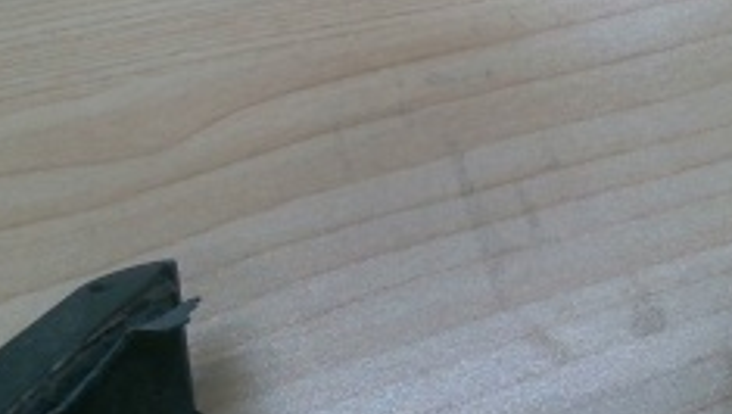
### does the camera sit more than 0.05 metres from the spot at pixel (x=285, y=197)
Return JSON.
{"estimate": true}

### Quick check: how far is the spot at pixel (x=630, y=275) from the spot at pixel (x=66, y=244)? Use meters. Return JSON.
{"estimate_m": 0.094}

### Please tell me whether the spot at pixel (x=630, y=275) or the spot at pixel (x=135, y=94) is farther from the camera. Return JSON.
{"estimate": "spot at pixel (x=135, y=94)"}

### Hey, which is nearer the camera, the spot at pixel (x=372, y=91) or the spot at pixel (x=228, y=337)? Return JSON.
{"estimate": "spot at pixel (x=228, y=337)"}

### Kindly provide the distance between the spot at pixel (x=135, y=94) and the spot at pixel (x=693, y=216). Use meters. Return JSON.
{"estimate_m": 0.103}

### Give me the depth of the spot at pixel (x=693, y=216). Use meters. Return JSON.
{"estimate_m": 0.111}

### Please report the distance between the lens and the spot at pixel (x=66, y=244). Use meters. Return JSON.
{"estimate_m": 0.117}

